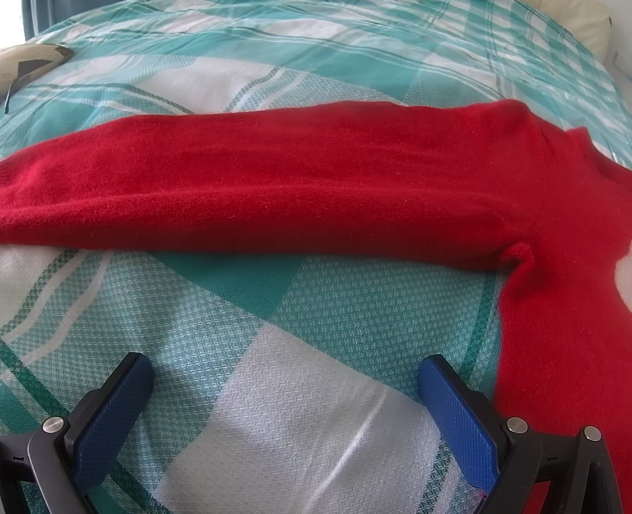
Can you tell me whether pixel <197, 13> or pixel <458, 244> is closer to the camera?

pixel <458, 244>

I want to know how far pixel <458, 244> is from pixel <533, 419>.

7 centimeters

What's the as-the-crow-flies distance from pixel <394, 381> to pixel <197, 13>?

53 centimeters

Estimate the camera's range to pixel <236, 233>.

11 centimeters

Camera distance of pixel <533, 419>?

8 centimeters

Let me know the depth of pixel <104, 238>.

10 centimeters

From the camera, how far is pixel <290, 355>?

9 centimeters

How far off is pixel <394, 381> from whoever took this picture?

9 centimeters

